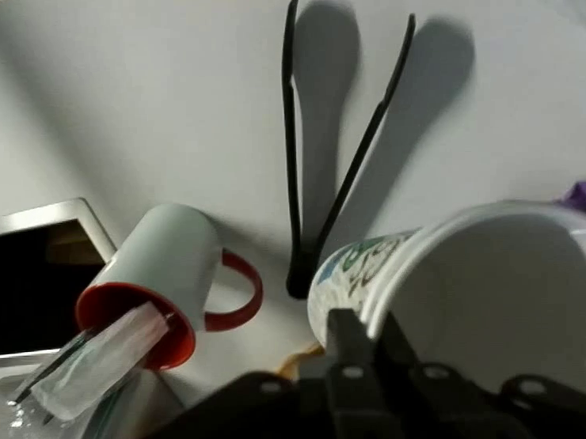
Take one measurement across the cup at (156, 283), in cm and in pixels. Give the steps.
Actual size ≈ 9.3 cm
Opposite edges: (117, 251), (216, 331)
Size in pixels = √((216 − 117)² + (331 − 251)²) = 127 px
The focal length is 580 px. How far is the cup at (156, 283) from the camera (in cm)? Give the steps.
Distance from the camera = focal length × actual size ÷ size in pixels = 580 × 9.3 ÷ 127 = 42.5 cm
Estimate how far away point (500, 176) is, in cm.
40.0
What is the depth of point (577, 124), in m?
0.364
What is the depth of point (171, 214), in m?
0.459
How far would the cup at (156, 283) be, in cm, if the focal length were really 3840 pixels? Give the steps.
Distance from the camera = focal length × actual size ÷ size in pixels = 3840 × 9.3 ÷ 127 = 281.2 cm
